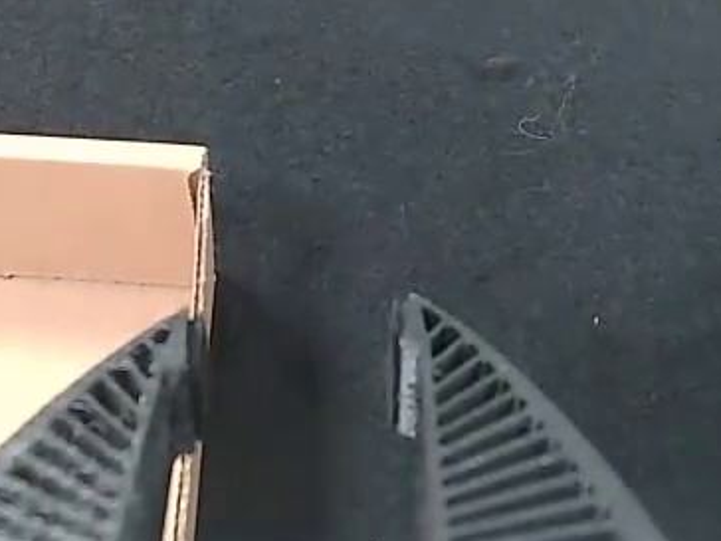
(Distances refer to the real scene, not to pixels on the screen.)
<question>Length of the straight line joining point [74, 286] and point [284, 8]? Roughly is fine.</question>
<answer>11 centimeters</answer>
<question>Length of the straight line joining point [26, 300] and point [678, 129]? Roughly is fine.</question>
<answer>18 centimeters</answer>
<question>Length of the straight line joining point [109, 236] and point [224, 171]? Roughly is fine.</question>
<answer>5 centimeters</answer>
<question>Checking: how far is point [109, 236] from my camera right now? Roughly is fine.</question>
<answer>20 centimeters</answer>
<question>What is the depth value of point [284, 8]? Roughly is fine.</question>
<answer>27 centimeters</answer>
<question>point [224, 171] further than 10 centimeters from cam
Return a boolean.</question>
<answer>True</answer>
